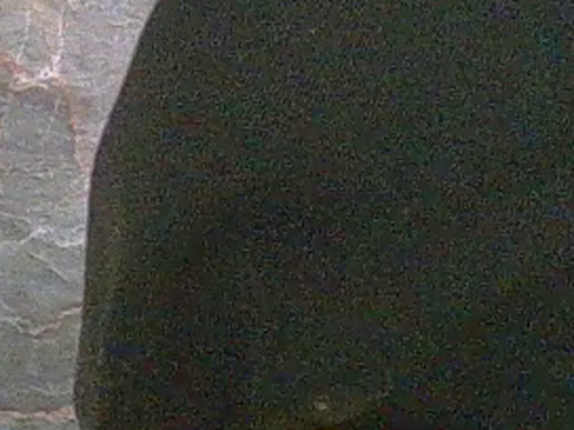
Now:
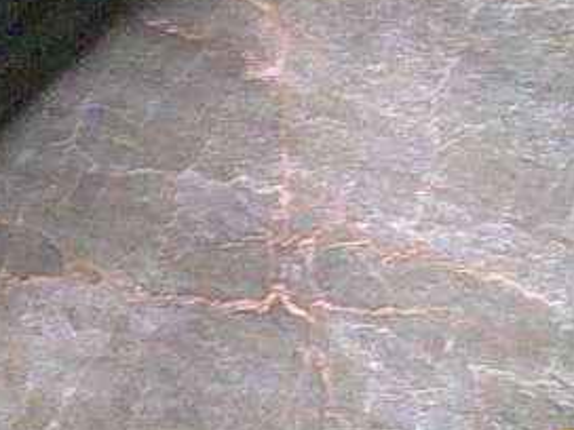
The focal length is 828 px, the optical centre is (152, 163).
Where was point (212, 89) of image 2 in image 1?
out of view
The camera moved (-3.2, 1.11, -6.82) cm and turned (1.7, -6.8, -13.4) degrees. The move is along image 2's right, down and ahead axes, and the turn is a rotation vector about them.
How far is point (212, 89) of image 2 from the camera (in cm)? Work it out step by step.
In image 1: out of view, so can't triangulate
Estimated depth ≈ 25.2 cm
